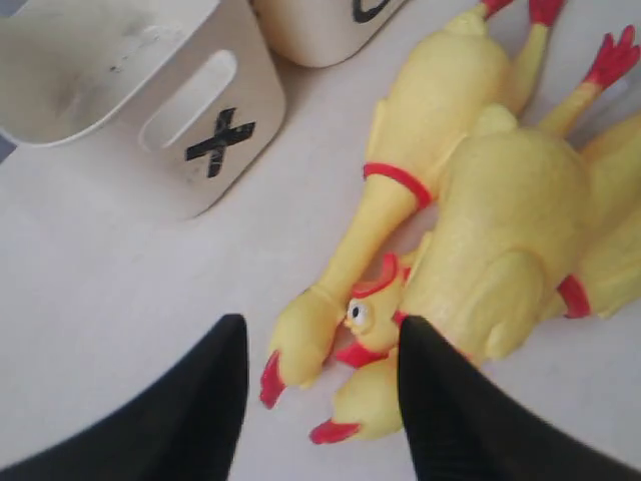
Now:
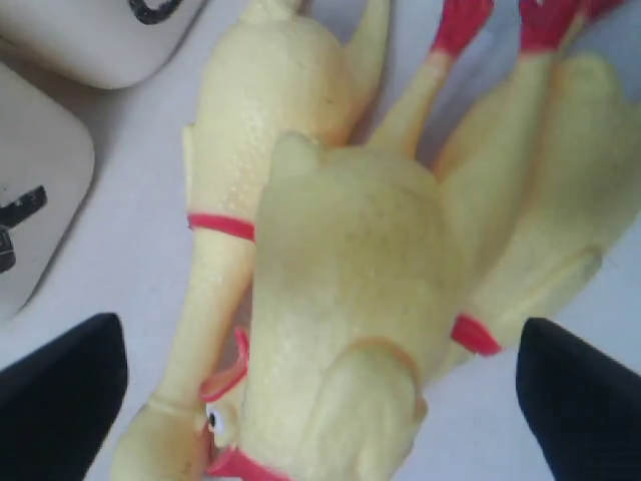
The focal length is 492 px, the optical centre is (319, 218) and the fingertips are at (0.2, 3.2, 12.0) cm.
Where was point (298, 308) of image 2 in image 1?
[479, 218]
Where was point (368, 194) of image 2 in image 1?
[548, 152]
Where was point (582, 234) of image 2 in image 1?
out of view
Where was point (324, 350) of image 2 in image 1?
[492, 248]
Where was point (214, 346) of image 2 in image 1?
[365, 263]
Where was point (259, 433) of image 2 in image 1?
[426, 298]
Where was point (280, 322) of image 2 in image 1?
[462, 226]
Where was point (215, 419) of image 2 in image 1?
[359, 311]
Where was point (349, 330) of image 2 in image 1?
[512, 238]
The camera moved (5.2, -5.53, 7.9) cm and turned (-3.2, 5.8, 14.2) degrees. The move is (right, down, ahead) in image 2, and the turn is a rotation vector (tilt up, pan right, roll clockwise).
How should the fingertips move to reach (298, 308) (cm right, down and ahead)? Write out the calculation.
In image 1: (479, 218)
Lens distortion: small
Without the rotation = (479, 218) rotated by (3.2, -5.8, -14.2) degrees = (418, 159)
Disparity in y = 159 - 308 = -149 px
Pixels from centre = 159 - 218 = -59 px
Depth = (focal length * move down - pixels from centre * move ahead) / disparity = (492 * (-5.53) - (-59) * 7.9) / (-149) = (-2720.76 - (-466.1)) / (-149) = -2254.66 / (-149) = 15.1 cm
Right of the camera = (x - centre x) * depth / focal length = (298 - 319) * 15.1 / 492 = -0.6 cm
Down from the camera = (y - centre y) * depth / focal length = (308 - 218) * 15.1 / 492 = 2.8 cm
From the fingertips = (right, down, depth) - fingertips = (-0.6, 2.8, 15.1) - (0.2, 3.2, 12.0) = (-0.8, -0.4, 3.1) cm
Between the fingers? no
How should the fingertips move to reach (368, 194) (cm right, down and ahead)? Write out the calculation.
In image 1: (548, 152)
Lens distortion: small
Without the rotation = (548, 152) rotated by (3.2, -5.8, -14.2) degrees = (467, 80)
Disparity in y = 80 - 194 = -114 px
Pixels from centre = 80 - 218 = -138 px
Depth = (focal length * move down - pixels from centre * move ahead) / disparity = (492 * (-5.53) - (-138) * 7.9) / (-114) = (-2720.76 - (-1090.2)) / (-114) = -1630.56 / (-114) = 14.3 cm
Right of the camera = (x - centre x) * depth / focal length = (368 - 319) * 14.3 / 492 = 1.4 cm
Down from the camera = (y - centre y) * depth / focal length = (194 - 218) * 14.3 / 492 = -0.7 cm
From the fingertips = (right, down, depth) - fingertips = (1.4, -0.7, 14.3) - (0.2, 3.2, 12.0) = (1.2, -3.9, 2.3) cm
Between the fingers? no
